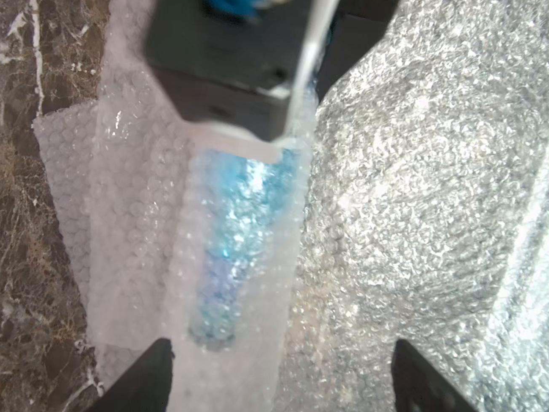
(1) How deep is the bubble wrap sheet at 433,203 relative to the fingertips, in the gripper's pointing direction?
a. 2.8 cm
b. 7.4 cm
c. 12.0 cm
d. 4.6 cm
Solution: c. 12.0 cm
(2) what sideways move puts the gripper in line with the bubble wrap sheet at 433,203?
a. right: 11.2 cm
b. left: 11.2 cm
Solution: a. right: 11.2 cm
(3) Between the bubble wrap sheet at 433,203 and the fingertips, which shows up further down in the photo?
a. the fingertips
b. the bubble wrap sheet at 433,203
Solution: a. the fingertips
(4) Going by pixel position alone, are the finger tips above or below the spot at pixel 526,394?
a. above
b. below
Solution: a. above
